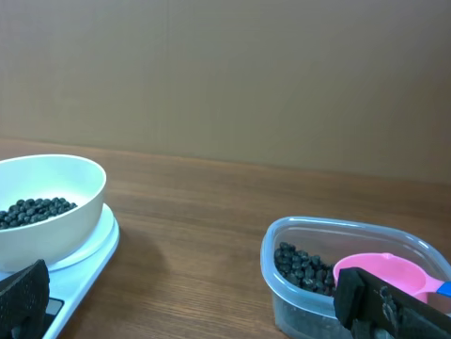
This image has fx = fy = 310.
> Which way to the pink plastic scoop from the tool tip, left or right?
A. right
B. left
A. right
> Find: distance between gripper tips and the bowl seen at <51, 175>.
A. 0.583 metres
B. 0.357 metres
B. 0.357 metres
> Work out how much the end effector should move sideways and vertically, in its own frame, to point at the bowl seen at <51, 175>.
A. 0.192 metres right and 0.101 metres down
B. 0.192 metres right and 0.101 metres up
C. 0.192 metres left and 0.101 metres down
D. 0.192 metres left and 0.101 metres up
C. 0.192 metres left and 0.101 metres down
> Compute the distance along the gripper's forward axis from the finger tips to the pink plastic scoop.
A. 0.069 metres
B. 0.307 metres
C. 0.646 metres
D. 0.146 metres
D. 0.146 metres
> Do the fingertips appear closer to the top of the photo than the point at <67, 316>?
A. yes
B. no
A. yes
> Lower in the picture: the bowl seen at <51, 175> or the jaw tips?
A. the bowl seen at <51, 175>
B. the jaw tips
B. the jaw tips
